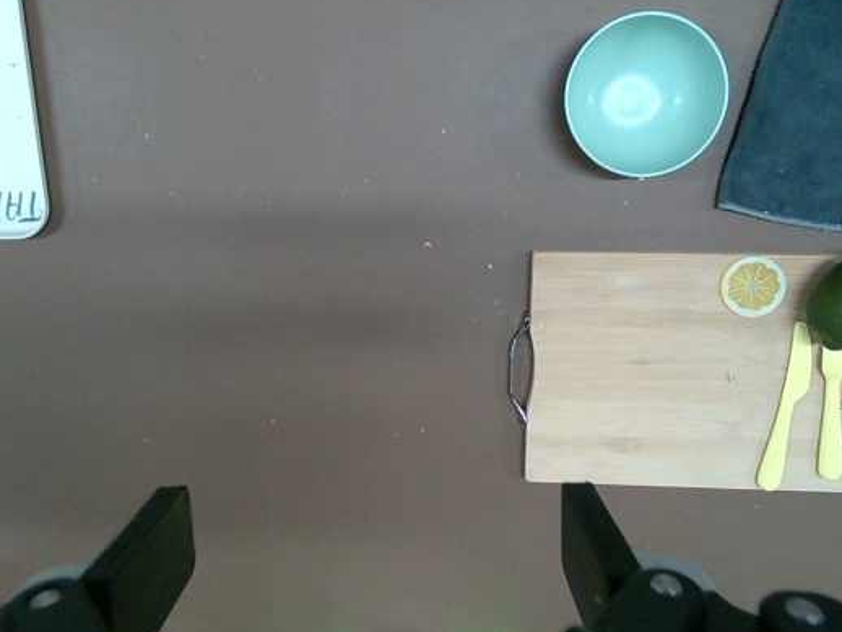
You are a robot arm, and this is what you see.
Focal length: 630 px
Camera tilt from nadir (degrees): 16°
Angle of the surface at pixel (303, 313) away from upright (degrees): 90°
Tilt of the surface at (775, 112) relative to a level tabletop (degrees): 1°
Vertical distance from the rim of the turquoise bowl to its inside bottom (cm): 4 cm
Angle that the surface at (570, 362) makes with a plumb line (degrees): 89°
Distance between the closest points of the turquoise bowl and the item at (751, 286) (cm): 11 cm
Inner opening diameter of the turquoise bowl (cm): 12 cm
